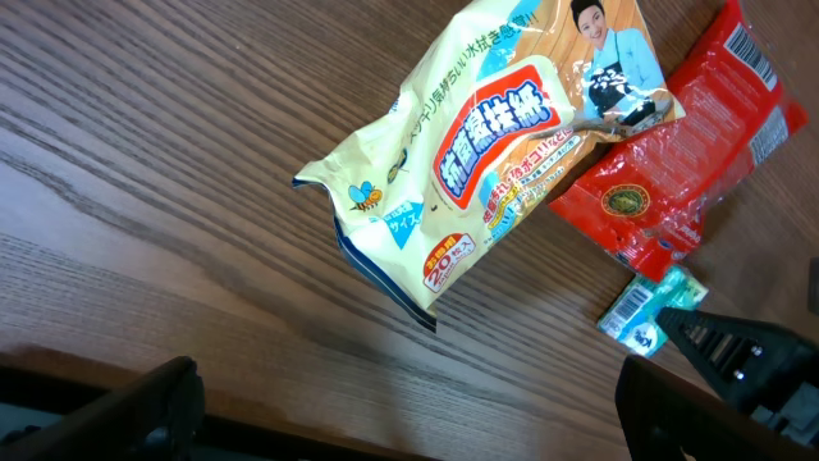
I'm aiming for the white barcode at pixel (740, 45): left or right from here?

Pretty sure it's right.

In the hand cam, gripper up or down to aim squarely at the white barcode at pixel (740, 45)?

Nudge it up.

How distant is the yellow snack bag at pixel (535, 82) from the gripper fingertips?

It measures 17.2 cm.

Is the tool tip left of the red packet at pixel (635, 204)? Write 1 for yes and 0 for no.

1

tcp to the red packet at pixel (635, 204) along the approach axis, how far

18.1 cm in the pointing direction.

